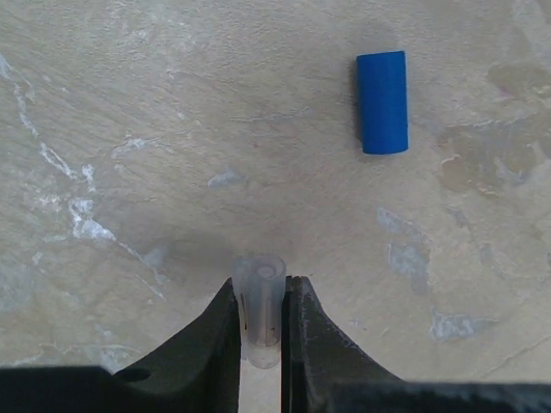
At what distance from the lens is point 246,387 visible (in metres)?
0.175

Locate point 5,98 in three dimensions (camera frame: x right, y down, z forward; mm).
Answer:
(-82, -33, 139)

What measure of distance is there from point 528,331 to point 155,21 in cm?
18.3

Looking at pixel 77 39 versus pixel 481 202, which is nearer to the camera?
pixel 77 39

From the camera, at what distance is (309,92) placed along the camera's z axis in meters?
0.146

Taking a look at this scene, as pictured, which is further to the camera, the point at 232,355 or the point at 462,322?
the point at 462,322

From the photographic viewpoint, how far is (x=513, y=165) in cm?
15.9

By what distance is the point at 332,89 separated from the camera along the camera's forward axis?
14.6cm

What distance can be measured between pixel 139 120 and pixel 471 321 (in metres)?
0.146

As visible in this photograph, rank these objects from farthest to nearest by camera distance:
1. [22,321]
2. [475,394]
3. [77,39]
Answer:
[22,321] > [77,39] > [475,394]

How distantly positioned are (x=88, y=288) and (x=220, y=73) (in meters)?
0.087

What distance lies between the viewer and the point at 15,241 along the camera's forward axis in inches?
5.94

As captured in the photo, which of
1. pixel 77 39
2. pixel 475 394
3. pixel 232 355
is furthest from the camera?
pixel 77 39

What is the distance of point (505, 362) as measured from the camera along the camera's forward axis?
0.599ft

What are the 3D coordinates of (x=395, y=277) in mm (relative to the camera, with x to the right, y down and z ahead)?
(46, 27, 167)

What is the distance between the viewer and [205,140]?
5.79 inches

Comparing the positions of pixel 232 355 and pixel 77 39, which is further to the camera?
pixel 77 39

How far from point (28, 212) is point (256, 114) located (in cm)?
8.1

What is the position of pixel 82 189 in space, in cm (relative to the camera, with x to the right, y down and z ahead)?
(-6.3, -0.6, 14.8)

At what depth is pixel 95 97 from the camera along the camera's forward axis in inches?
5.54

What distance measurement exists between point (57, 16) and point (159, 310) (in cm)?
10.1

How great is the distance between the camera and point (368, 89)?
0.137m

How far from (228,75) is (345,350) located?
9.2 centimetres
